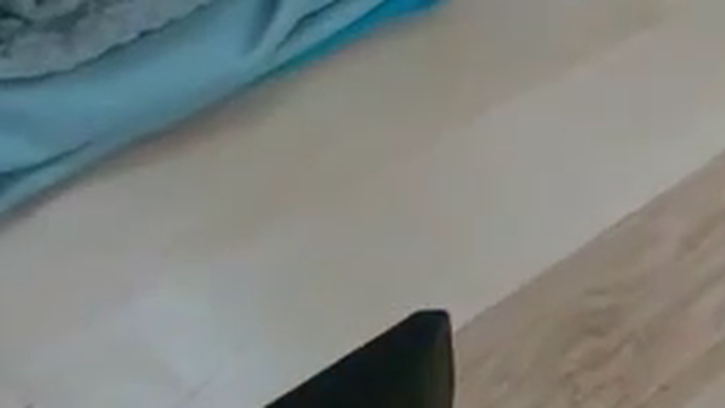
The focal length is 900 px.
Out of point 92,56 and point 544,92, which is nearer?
point 92,56

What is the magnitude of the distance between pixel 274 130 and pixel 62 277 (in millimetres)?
56

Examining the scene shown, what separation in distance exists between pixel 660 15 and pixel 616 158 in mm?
55

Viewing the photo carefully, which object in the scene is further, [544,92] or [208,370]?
[544,92]

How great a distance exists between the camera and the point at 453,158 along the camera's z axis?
22.6 centimetres

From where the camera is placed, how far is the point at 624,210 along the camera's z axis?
8.82 inches

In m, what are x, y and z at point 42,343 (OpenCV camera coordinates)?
(-0.062, 0.028, 0.199)

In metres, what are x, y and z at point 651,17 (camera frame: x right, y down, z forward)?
(0.085, -0.056, 0.254)

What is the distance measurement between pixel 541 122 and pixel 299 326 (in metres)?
0.08

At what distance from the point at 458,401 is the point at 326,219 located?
0.05 metres

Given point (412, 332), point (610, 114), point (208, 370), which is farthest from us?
point (610, 114)

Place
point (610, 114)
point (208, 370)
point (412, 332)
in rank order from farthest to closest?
1. point (610, 114)
2. point (208, 370)
3. point (412, 332)

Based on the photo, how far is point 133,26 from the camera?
213mm

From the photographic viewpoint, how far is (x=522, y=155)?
229 mm

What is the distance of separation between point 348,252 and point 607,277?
63 mm

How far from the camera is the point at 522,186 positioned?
0.737ft

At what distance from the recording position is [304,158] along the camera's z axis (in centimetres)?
22.3

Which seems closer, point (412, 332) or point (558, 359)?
point (412, 332)

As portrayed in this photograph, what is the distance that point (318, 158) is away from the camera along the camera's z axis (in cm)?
22.3

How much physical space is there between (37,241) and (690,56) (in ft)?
0.57

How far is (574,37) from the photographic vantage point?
0.25m

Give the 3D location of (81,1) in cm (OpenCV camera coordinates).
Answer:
(-5.7, -4.3, 20.6)

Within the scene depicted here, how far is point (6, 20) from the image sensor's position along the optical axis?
0.680ft
